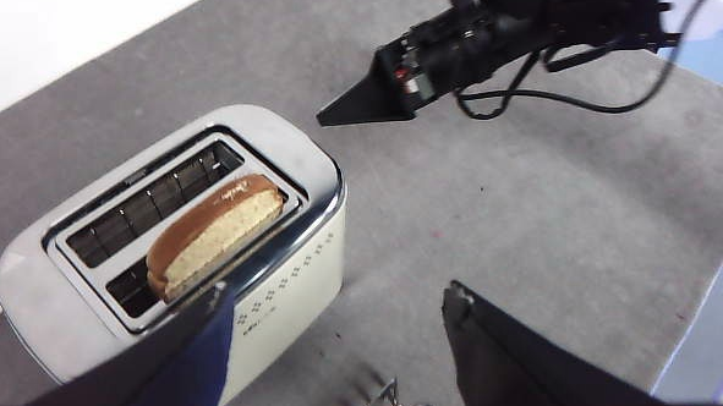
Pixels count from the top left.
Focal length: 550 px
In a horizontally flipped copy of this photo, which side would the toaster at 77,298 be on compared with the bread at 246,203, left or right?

right

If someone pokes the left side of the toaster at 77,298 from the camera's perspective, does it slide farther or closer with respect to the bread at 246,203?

closer

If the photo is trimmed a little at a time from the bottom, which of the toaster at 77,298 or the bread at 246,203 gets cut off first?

the toaster

